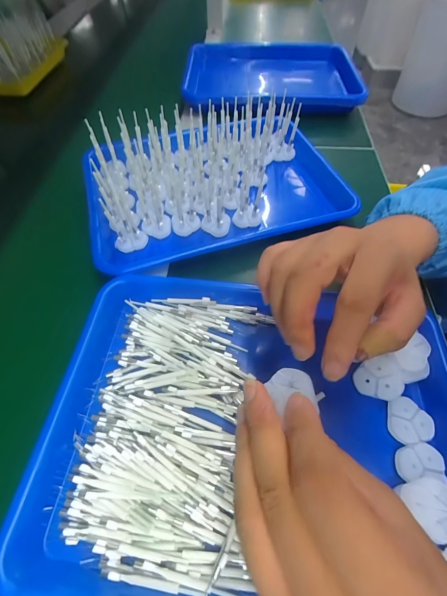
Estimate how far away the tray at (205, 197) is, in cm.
37.1
